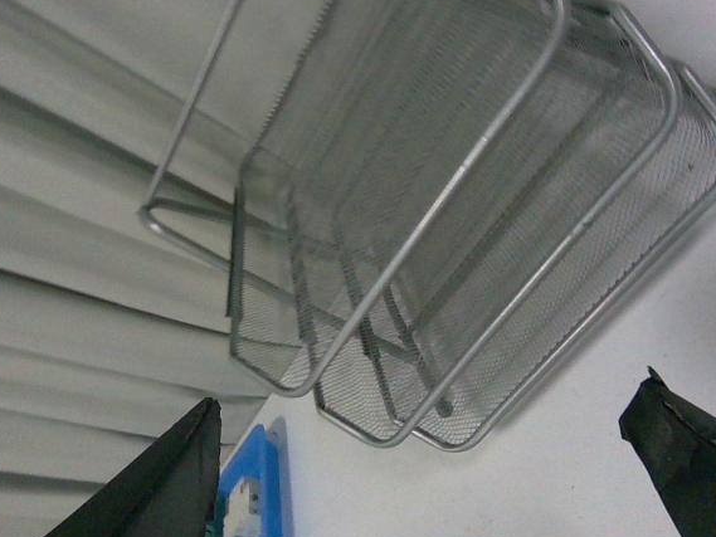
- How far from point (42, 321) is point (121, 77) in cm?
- 29.6 cm
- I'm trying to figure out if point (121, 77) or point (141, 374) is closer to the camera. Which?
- Point (121, 77)
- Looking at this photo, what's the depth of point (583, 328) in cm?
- 30.0 cm
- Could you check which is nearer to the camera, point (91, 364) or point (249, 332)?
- Point (249, 332)
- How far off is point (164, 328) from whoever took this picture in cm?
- 62.0 cm
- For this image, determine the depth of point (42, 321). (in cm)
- 56.9 cm
